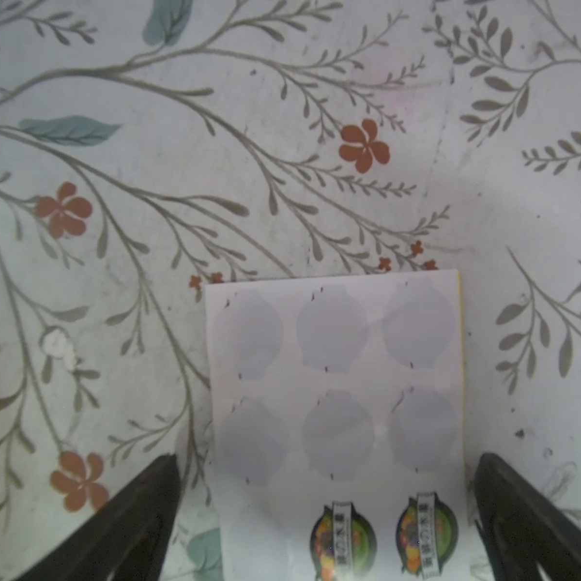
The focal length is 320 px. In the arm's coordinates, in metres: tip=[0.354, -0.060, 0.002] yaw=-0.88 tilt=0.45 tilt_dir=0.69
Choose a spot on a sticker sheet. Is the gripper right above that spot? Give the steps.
Sticker sheet: at (335, 382)
Spot straight below the gripper: (335, 470)
Gap right in the picture: about -0.001 m
Gap up in the picture: about 0.024 m
Picture right, in the arm's axes = (cos(yaw), sin(yaw)) = (cos(-0.88), sin(-0.88)) = (0.637, -0.771)
Picture up, in the arm's axes = (-sin(yaw), cos(yaw)) = (0.771, 0.637)
Move = gap right * picture right + gap up * picture up = -0.001 * (0.637, -0.771) + 0.024 * (0.771, 0.637) = (0.018, 0.016) m
Goal = tip + move = (0.354, -0.060) + (0.018, 0.016) = (0.372, -0.044) m
Distance to move = sqrt(0.018^2 + 0.016^2) = 0.024 m
Lined up (within 0.02 m)? 0.024 >= 0.02, so no
